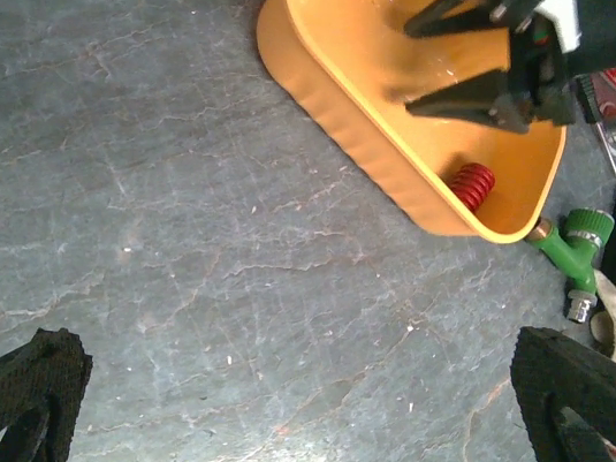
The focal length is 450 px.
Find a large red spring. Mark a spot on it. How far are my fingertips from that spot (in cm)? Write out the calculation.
Where the fingertips would meet: pixel (305, 373), depth ≈ 9.5 cm
Large red spring: pixel (472, 182), depth ≈ 34.7 cm
Forward = object depth - fingertip depth = 34.7 - 9.5 = 25.2 cm
Right of the fingertips ≈ 13.2 cm
Down from the fingertips ≈ -5.9 cm
Distance = √(forward² + right² + down²) = √(25.2² + 13.2² + (-5.9)²) = 29.1 cm
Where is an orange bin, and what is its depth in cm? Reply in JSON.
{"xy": [334, 46], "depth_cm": 33.4}
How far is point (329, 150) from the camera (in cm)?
32.2
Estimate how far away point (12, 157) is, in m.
0.224
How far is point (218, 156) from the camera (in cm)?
27.9
